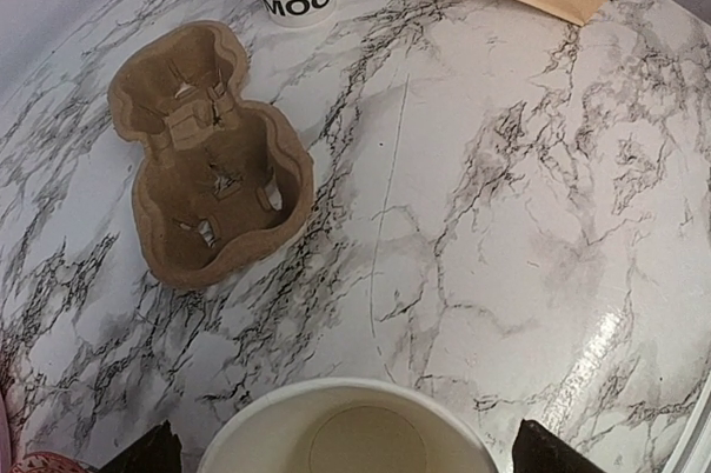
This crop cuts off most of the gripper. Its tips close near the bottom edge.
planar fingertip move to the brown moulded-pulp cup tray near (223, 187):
Left 8.0 cm and up 1.7 cm.
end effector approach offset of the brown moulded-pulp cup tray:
18.2 cm.
